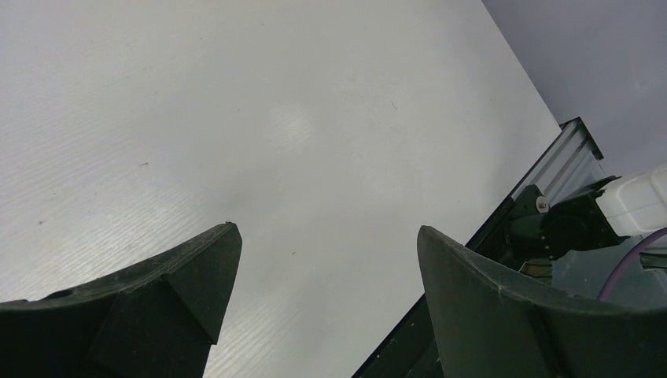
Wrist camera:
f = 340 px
Estimate how far from the lens point [441, 294] is. I need it in mm. A rough figure will do. Answer in a sentence.

From where the picture was taken, point [441, 294] is about 112 mm away.

Quick sanity check: point [371, 313] more than 700 mm out from the camera? Answer yes or no.

no

How far does point [229, 205] lie from the point of view of this shot (mm)? A rough figure will do. Answer in a sentence.

Point [229, 205] is at a depth of 348 mm.

Guess how far point [501, 109] is from the lens. I need it in mm. A rough figure will do. Answer in a sentence.

Looking through the camera, point [501, 109] is about 559 mm away.

Tell me how far it is between point [501, 109] and point [568, 224]. I need it in mm. A rough figure will do. Answer in a sentence.

The vector from point [501, 109] to point [568, 224] has a length of 231 mm.

